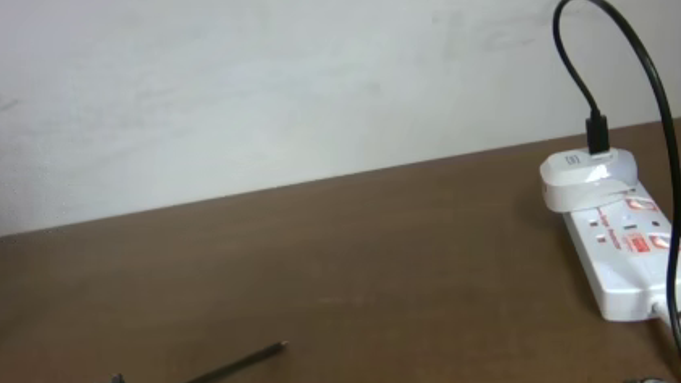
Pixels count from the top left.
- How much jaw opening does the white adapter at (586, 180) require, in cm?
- around 4.3 centimetres
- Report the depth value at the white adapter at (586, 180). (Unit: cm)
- around 39.4 centimetres
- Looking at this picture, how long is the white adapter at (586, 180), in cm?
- around 7.1 centimetres
